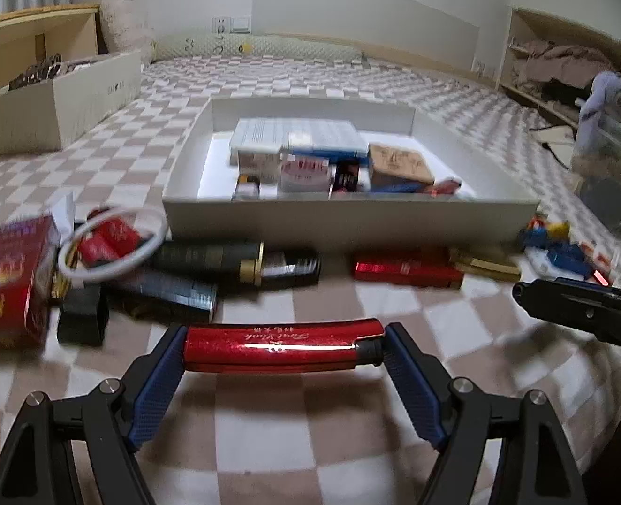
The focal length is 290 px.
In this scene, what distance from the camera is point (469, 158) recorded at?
304 mm

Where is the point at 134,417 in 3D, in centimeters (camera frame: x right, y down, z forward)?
(-4.6, 4.5, 5.7)

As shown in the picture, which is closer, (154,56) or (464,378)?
(464,378)

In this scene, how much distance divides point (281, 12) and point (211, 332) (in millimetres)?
1359

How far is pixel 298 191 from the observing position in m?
0.22

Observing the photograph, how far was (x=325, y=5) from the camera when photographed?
0.93 metres

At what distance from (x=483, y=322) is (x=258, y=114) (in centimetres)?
35.6

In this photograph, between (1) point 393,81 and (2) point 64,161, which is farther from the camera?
(1) point 393,81

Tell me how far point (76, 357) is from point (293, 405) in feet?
0.37

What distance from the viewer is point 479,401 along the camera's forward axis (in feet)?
0.21

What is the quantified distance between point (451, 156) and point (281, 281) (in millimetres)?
303

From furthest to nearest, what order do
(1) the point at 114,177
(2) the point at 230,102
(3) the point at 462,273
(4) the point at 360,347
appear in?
(2) the point at 230,102, (1) the point at 114,177, (3) the point at 462,273, (4) the point at 360,347

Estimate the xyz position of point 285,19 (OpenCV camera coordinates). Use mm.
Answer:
(-81, -1022, 957)

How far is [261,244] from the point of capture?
160mm

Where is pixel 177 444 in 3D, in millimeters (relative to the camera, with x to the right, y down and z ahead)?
(-53, 80, 90)

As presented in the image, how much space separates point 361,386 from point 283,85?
0.64m

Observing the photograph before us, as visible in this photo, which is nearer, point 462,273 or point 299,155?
point 462,273

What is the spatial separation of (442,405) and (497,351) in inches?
4.22

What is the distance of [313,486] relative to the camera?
0.09 meters

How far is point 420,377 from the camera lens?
0.08m

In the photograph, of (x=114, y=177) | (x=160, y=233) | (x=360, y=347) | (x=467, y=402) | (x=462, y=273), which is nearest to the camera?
(x=467, y=402)

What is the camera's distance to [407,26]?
3.339 ft

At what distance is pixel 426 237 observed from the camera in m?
0.20
